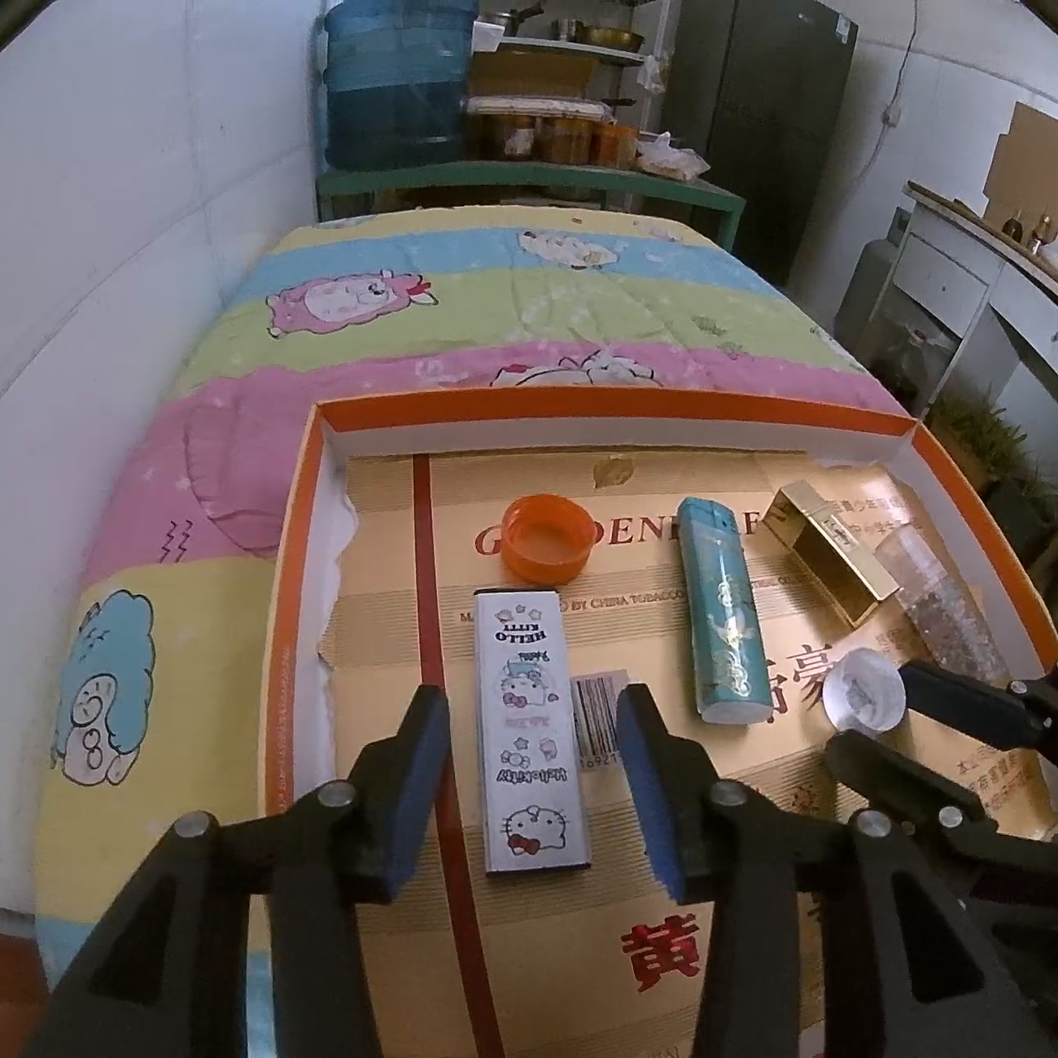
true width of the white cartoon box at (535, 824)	0.02 metres
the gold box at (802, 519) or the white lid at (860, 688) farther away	The gold box
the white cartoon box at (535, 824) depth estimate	0.11 metres
